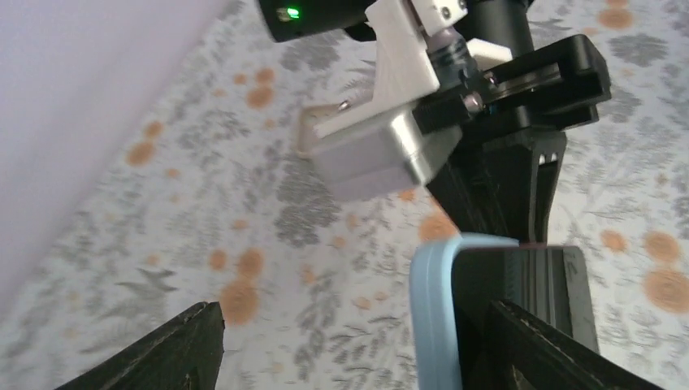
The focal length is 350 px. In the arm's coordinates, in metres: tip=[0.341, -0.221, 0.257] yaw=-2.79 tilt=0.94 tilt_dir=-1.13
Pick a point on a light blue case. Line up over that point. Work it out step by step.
Light blue case: pixel (434, 327)
Going straight down, the gripper lands at: (391, 364)
Offset right in the picture ~ 0.021 m
Offset up in the picture ~ -0.003 m
Picture right, in the arm's axes = (cos(yaw), sin(yaw)) = (cos(-2.79), sin(-2.79)) = (-0.939, -0.344)
Picture up, in the arm's axes = (-sin(yaw), cos(yaw)) = (0.344, -0.939)
Move = offset right * picture right + offset up * picture up = 0.021 * (-0.939, -0.344) + (-0.003) * (0.344, -0.939) = (-0.021, -0.004) m
New position = tip + move = (0.341, -0.221) + (-0.021, -0.004) = (0.320, -0.225) m
Distance to move = sqrt((-0.021)**2 + (-0.004)**2) = 0.021 m
Lined up before moving (within 0.02 m)? 0.021 >= 0.02, so no
